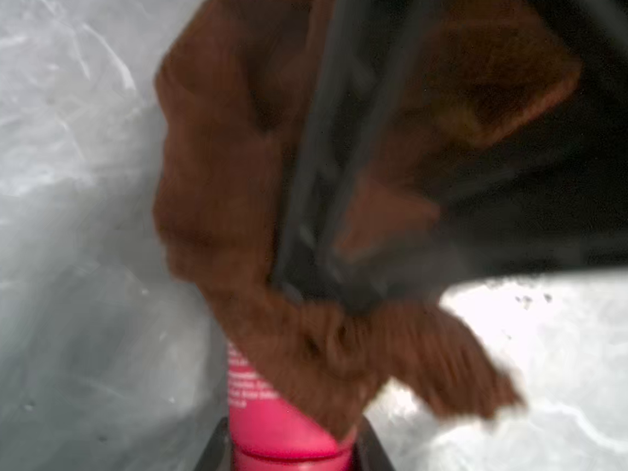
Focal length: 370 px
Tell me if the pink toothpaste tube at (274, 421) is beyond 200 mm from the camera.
no
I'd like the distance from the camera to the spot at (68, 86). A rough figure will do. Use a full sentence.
In this image, the depth of the spot at (68, 86) is roughly 113 mm.
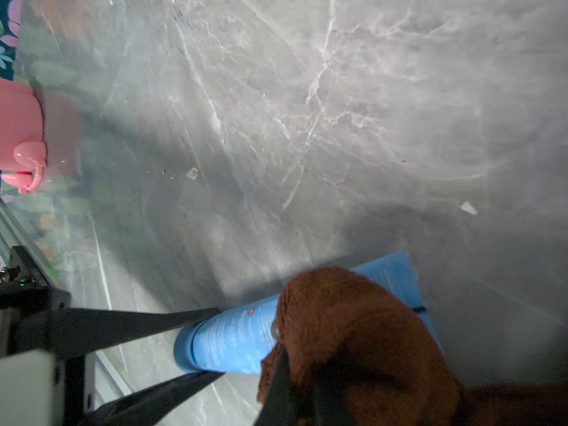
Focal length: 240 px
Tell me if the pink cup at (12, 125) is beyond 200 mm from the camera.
yes
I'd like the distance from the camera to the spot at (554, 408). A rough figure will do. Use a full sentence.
In this image, the depth of the spot at (554, 408) is roughly 84 mm.
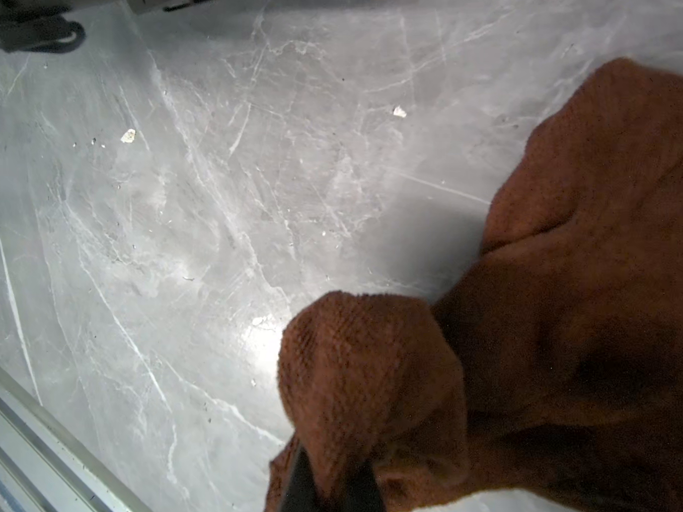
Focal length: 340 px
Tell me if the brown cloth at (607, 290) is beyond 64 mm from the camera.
yes
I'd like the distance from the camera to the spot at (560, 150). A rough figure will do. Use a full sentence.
In this image, the depth of the spot at (560, 150) is roughly 114 mm.
